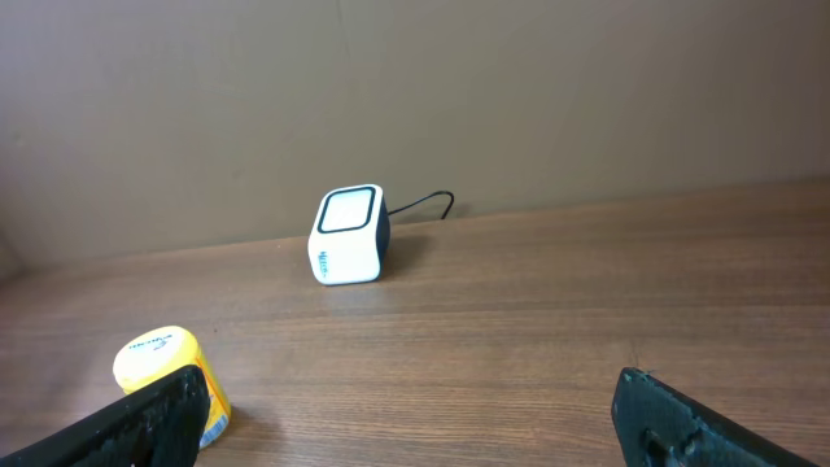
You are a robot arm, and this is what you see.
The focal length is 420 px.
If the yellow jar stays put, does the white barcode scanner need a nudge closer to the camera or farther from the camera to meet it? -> closer
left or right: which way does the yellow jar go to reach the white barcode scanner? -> right
